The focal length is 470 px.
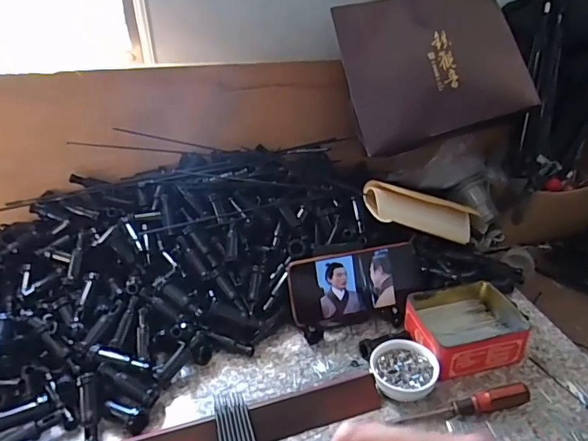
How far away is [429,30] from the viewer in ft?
2.219

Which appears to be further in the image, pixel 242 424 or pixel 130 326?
pixel 130 326

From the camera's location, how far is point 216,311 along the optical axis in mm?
569

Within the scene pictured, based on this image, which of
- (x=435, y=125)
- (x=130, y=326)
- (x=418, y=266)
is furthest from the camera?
(x=435, y=125)

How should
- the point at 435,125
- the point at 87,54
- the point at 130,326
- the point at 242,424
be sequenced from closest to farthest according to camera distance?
the point at 242,424
the point at 130,326
the point at 435,125
the point at 87,54

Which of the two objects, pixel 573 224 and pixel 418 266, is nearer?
pixel 418 266

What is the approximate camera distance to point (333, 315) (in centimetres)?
58.1

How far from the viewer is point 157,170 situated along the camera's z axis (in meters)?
0.747

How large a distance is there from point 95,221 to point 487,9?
0.670 meters

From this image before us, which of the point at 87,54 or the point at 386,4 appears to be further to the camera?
the point at 87,54

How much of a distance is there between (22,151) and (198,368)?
41.3cm

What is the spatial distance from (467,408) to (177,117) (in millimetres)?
547

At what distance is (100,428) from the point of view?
49.1 cm

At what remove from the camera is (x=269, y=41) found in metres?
0.737

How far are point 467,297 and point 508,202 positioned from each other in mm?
231

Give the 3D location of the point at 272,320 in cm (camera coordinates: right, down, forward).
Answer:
(-2.4, 12.7, 59.8)

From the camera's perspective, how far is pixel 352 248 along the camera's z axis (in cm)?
59.4

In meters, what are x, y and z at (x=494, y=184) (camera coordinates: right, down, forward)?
(0.357, -0.064, 0.798)

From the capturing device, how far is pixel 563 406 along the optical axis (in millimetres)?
479

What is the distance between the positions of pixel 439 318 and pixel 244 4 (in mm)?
539

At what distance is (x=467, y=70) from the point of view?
675 mm

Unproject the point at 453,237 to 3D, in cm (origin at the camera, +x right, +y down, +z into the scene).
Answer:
(27.2, 2.8, 77.2)

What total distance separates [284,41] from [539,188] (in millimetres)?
477
